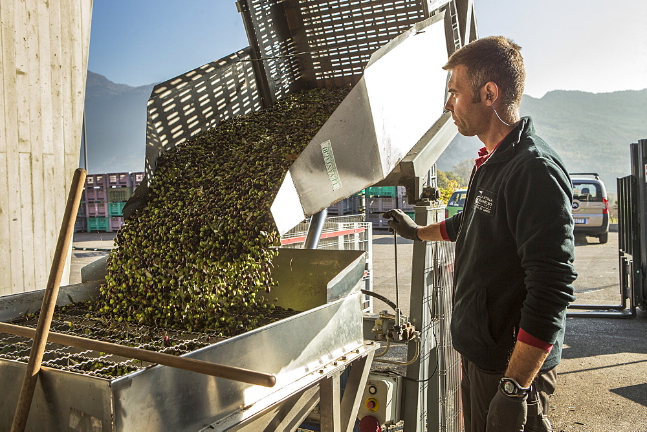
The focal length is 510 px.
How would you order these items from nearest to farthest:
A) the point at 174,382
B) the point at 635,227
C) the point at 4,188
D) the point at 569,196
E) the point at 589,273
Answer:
the point at 174,382
the point at 569,196
the point at 4,188
the point at 635,227
the point at 589,273

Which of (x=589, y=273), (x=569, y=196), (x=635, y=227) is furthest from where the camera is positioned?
(x=589, y=273)

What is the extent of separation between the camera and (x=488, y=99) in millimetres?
1915

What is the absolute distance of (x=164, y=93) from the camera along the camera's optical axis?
3.03 meters

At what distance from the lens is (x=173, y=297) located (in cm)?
234

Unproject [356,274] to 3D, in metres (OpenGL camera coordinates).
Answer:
(0.15, -0.27, -2.34)

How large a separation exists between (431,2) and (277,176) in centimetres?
151

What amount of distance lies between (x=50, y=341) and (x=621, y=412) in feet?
14.5

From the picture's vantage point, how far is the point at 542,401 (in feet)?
6.16

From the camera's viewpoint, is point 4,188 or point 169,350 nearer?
point 169,350

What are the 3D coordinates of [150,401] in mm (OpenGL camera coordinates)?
(-465, -498, -1363)

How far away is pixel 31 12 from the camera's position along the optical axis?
4305mm

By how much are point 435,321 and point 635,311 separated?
542 centimetres

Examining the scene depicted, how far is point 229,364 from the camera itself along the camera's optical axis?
159cm

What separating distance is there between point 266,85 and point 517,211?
2.44m

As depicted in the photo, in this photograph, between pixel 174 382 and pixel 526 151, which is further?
pixel 526 151

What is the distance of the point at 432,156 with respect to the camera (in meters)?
2.87

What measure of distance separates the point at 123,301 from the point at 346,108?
4.68 feet

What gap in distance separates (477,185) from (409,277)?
29.1 feet

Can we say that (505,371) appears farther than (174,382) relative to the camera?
Yes

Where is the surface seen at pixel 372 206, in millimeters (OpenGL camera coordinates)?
(1685, 324, -17500)

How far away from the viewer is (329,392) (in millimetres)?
2045

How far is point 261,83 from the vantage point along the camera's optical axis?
3709 mm
